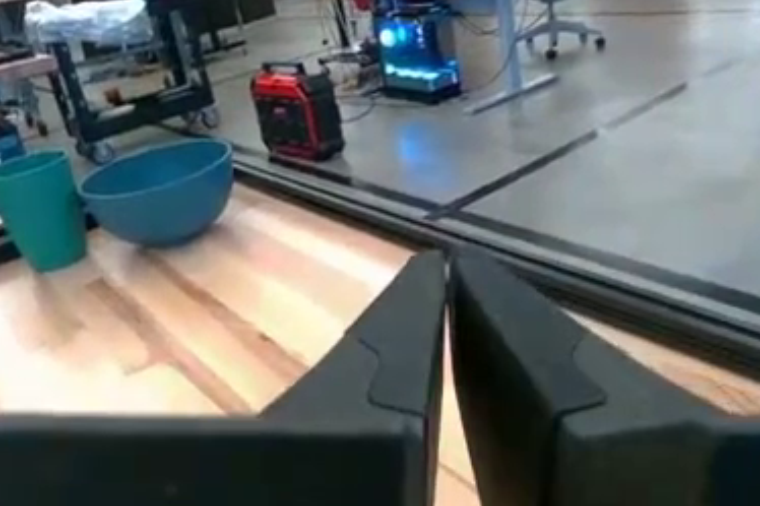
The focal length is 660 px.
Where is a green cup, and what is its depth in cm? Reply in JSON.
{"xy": [31, 179], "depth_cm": 60.7}
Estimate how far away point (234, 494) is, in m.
0.035
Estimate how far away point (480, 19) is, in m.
4.014
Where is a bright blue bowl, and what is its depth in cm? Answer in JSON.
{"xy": [157, 194], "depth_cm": 59.9}
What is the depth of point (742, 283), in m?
1.732
